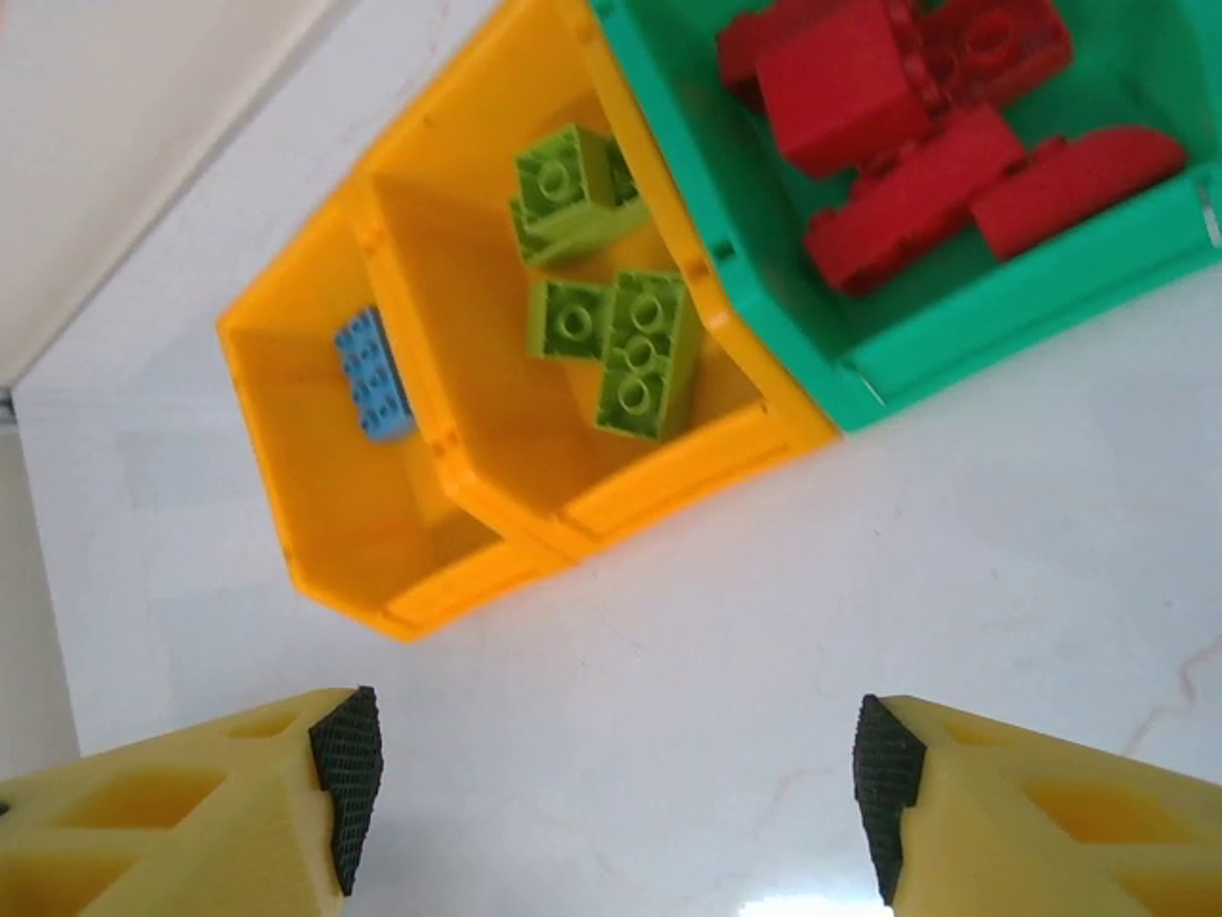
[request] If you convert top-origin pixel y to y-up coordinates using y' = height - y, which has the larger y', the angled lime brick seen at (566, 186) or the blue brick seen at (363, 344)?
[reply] the angled lime brick
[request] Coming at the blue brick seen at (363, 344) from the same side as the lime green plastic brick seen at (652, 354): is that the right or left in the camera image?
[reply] right
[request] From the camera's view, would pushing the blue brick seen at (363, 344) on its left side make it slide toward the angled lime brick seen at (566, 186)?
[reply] yes
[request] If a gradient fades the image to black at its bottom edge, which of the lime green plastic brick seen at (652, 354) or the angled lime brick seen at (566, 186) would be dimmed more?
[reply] the lime green plastic brick
